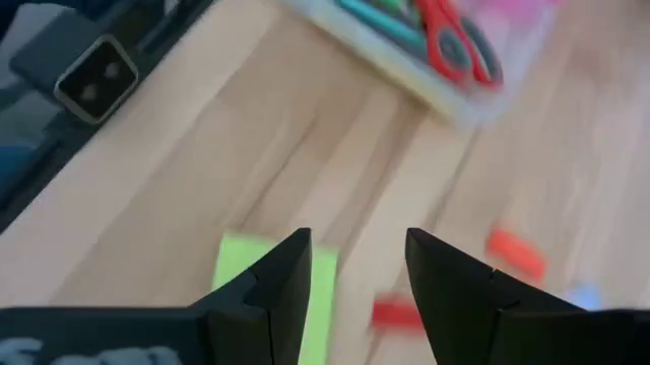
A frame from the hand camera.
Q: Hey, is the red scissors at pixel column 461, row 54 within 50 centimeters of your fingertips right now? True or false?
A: true
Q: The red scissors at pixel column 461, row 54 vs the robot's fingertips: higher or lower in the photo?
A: higher
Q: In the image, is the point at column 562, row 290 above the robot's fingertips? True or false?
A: false
